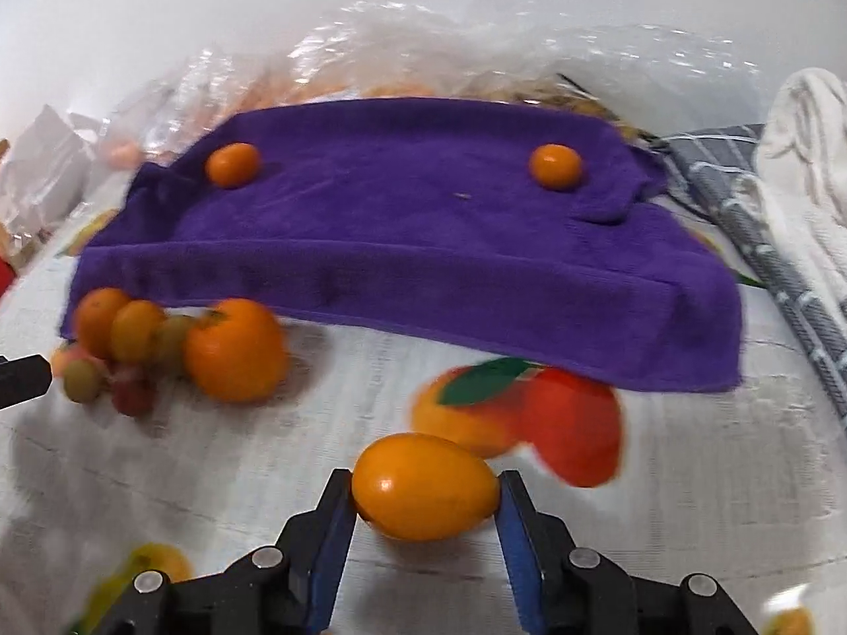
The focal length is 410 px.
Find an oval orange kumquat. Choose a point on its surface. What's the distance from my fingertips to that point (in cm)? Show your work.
Where the fingertips would meet: pixel (429, 490), depth ~ 12.9 cm
Oval orange kumquat: pixel (426, 487), depth ~ 10.0 cm
Forward = object depth - fingertip depth = 10.0 - 12.9 = -2.9 cm
Right of the fingertips ~ -0.1 cm
Down from the fingertips ~ -0.9 cm
Distance = sqrt(forward**2 + right**2 + down**2) = sqrt((-2.9)**2 + (-0.1)**2 + (-0.9)**2) = 3.0 cm
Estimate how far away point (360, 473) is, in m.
0.11
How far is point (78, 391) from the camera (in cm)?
15.0
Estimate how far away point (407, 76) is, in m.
0.30
